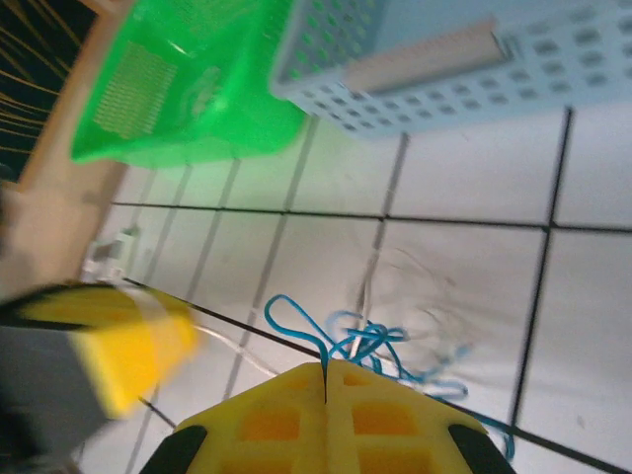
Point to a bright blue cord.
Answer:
(297,327)

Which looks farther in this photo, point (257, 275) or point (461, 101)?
point (257, 275)

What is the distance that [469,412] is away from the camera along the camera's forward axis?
0.629ft

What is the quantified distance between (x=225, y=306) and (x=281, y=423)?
0.928ft

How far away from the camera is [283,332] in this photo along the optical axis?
285 millimetres

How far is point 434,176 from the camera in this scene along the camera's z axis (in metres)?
0.250

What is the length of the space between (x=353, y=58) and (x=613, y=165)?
196 millimetres

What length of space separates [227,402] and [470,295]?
0.560 ft

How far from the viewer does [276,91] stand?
24.6 centimetres

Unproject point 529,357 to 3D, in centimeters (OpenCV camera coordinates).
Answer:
(10.1, 5.5, 18.3)

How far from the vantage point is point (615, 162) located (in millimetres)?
187

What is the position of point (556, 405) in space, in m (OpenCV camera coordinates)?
(0.106, 0.072, 0.170)

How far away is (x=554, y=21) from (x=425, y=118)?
0.101 m

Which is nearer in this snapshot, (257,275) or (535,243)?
(535,243)

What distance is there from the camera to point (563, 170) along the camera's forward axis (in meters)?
0.201

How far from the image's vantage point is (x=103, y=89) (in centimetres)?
52.0

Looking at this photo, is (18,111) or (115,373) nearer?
(115,373)

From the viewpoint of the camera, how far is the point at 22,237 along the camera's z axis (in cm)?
59.1
